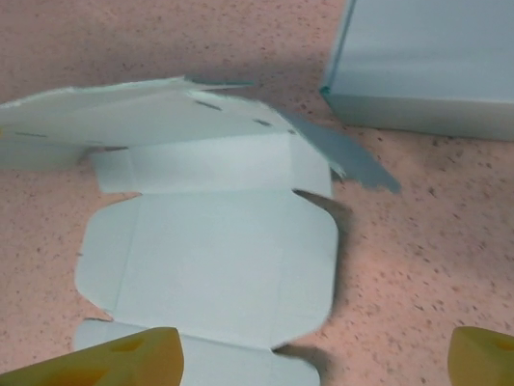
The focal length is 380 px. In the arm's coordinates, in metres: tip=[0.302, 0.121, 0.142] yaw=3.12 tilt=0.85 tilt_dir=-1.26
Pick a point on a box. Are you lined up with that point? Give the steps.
Box: pixel (481, 48)
Where the gripper would land if it went straight down: (397, 338)
Offset right in the image ~ 0.062 m
Offset up in the image ~ 0.142 m
Image right, in the arm's axes = (cos(yaw), sin(yaw)) = (cos(3.12), sin(3.12)) = (-1.000, 0.022)
Image up, in the arm's axes = (-sin(yaw), cos(yaw)) = (-0.022, -1.000)
Move = offset right * image right + offset up * image up = 0.062 * (-1.000, 0.022) + 0.142 * (-0.022, -1.000) = (-0.065, -0.141) m
Goal = tip + move = (0.302, 0.121) + (-0.065, -0.141) = (0.237, -0.020) m
Length of the move = sqrt((-0.065)**2 + (-0.141)**2) = 0.155 m
Lined up (within 0.02 m)? 0.155 >= 0.02, so no
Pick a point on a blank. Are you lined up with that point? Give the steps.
Blank: pixel (211, 260)
Where the gripper would land if it went straight down: (397, 338)
Offset right in the image ~ -0.126 m
Offset up in the image ~ 0.053 m
Image right, in the arm's axes = (cos(yaw), sin(yaw)) = (cos(3.12), sin(3.12)) = (-1.000, 0.022)
Image up, in the arm's axes = (-sin(yaw), cos(yaw)) = (-0.022, -1.000)
Move = offset right * image right + offset up * image up = -0.126 * (-1.000, 0.022) + 0.053 * (-0.022, -1.000) = (0.125, -0.056) m
Goal = tip + move = (0.302, 0.121) + (0.125, -0.056) = (0.427, 0.065) m
Length of the move = sqrt(0.125**2 + (-0.056)**2) = 0.137 m
Lined up (within 0.02 m)? 0.137 >= 0.02, so no
